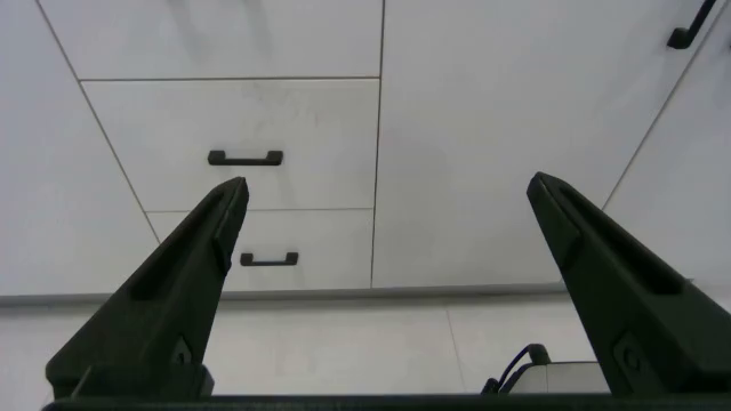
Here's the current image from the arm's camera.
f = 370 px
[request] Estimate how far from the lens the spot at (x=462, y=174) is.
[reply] 57.4 cm
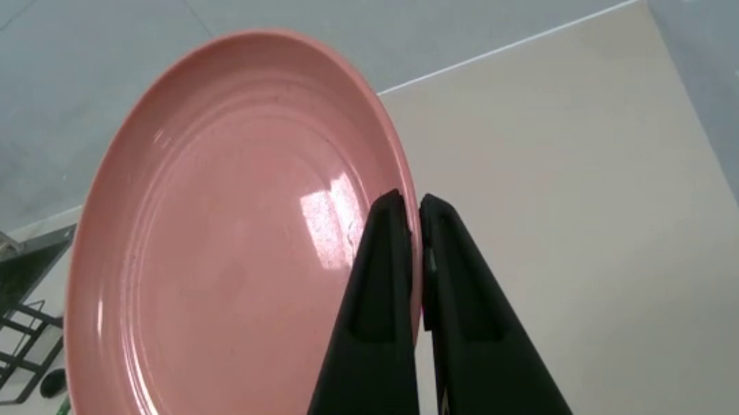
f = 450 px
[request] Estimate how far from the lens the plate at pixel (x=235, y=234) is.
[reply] 16.6 cm
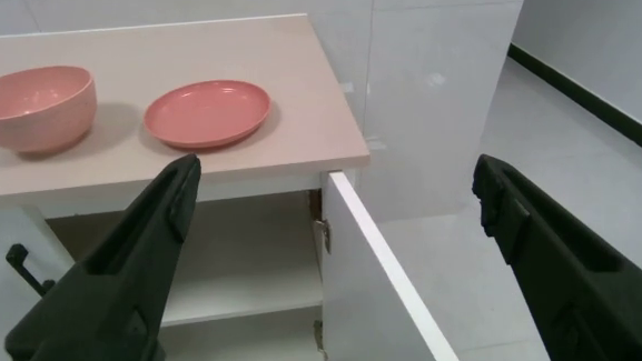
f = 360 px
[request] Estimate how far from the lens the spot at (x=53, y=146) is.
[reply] 43.6 cm
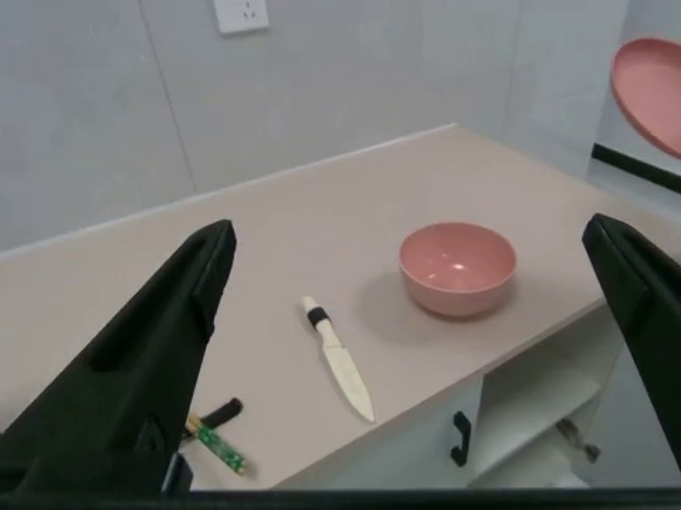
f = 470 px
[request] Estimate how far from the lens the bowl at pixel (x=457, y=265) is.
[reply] 63.8 cm
